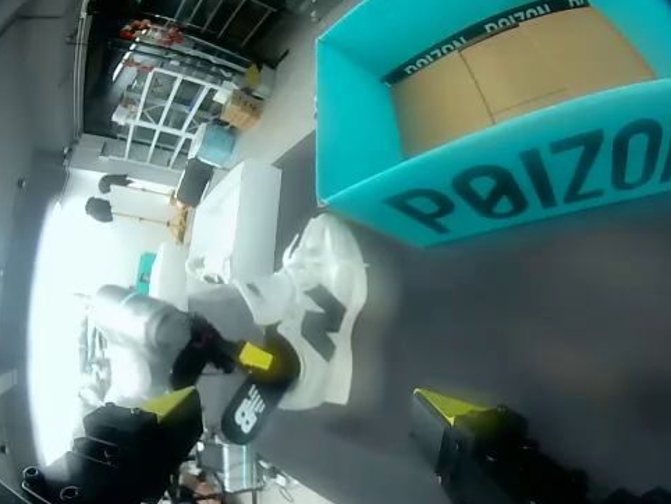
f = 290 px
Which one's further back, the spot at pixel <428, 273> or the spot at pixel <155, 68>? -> the spot at pixel <155, 68>
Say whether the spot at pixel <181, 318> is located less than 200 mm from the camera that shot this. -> no
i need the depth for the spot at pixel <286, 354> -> approximately 356 mm
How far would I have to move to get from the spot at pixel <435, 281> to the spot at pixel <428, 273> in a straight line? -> approximately 14 mm
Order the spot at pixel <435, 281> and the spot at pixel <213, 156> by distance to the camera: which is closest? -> the spot at pixel <435, 281>
